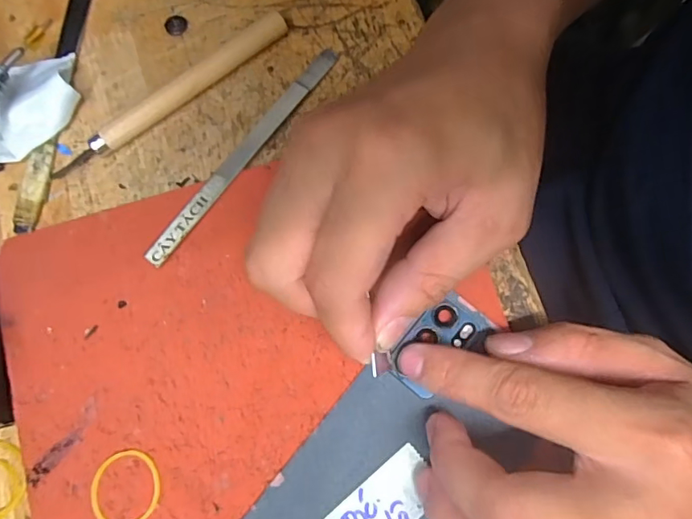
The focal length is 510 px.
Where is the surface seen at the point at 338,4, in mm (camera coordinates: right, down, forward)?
(-4, -127, 251)

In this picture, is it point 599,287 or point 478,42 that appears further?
point 599,287

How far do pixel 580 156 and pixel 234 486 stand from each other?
328 mm

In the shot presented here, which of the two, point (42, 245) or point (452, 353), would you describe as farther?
point (42, 245)

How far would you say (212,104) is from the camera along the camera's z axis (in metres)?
0.241

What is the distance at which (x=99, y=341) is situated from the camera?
211 millimetres

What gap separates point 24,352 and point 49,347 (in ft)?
0.036

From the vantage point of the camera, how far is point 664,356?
0.192m

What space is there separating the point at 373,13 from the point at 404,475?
0.213m

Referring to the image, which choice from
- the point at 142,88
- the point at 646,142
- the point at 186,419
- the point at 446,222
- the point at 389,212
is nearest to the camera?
the point at 389,212

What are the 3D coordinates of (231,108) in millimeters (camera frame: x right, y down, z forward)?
(-55, -72, 240)

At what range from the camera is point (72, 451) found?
7.90 inches

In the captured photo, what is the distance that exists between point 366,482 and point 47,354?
0.141m

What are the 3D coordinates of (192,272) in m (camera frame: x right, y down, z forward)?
(-0.066, 0.006, 0.218)

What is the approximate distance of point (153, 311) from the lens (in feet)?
0.702

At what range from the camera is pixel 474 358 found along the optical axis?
185 millimetres

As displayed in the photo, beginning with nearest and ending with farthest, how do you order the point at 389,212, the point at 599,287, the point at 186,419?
the point at 389,212 < the point at 186,419 < the point at 599,287

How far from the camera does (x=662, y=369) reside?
187mm

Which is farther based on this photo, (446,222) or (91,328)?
(91,328)

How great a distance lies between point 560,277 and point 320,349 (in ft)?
0.779

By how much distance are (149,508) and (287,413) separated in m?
0.063

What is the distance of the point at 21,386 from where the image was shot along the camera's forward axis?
0.208 meters

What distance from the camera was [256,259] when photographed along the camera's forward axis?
0.168 meters
